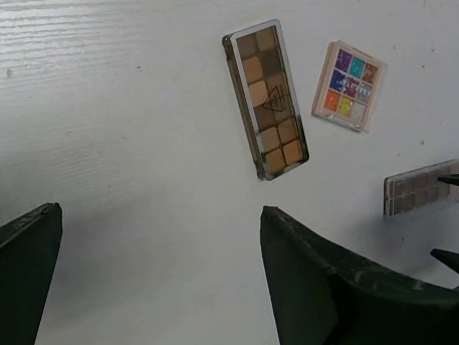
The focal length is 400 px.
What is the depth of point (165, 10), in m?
0.294
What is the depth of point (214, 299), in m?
0.356
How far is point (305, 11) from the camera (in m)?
0.348
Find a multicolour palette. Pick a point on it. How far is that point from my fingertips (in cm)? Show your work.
Where the fingertips would meet: at (159, 213), depth ≈ 14.9 cm
Multicolour palette: at (352, 74), depth ≈ 37.6 cm
Ahead = object depth - fingertip depth = 37.6 - 14.9 = 22.7 cm
Right of the fingertips ≈ 17.7 cm
Down from the fingertips ≈ -10.7 cm
Straight-line distance = √(ahead² + right² + down²) = √(22.7² + 17.7² + (-10.7)²) = 30.7 cm
